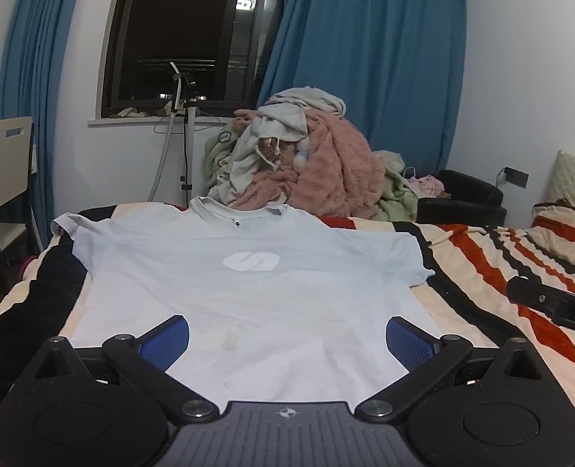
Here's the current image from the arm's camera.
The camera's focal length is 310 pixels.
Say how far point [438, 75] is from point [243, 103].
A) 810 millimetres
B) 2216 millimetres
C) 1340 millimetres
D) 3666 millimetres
C
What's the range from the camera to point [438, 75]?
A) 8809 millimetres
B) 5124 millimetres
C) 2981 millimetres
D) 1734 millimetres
D
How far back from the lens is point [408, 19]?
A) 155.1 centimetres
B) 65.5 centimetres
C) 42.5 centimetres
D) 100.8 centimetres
A
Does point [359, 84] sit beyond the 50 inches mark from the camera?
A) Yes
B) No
A
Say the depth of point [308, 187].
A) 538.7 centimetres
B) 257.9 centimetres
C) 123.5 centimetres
C
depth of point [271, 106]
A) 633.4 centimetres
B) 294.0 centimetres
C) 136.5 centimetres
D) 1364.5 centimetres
C
